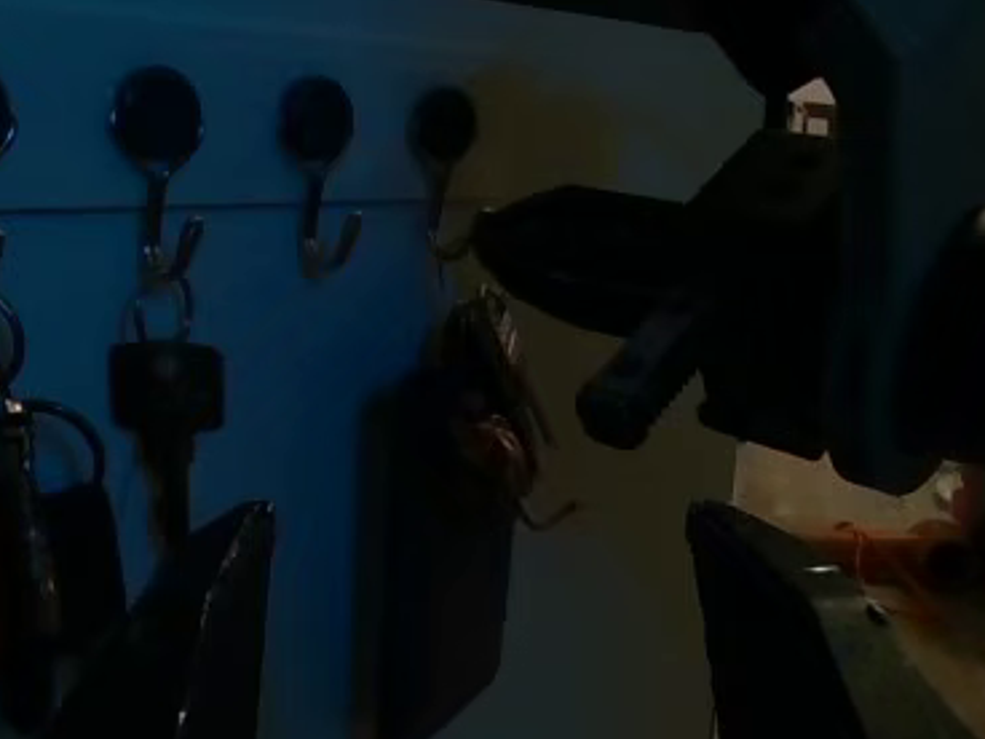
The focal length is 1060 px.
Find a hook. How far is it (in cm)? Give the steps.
Position in the image: (156, 111)
Endpoints: (155, 68), (160, 279)
Apparent size = sqrt((160 - 155)**2 + (279 - 68)**2) = 211 px
True size ~ 4.2 cm
Depth = focal length * true size / apparent size = 1060 * 4.2 / 211 = 21.1 cm
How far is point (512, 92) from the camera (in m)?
0.29
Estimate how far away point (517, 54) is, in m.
0.29
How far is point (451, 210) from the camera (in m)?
0.28
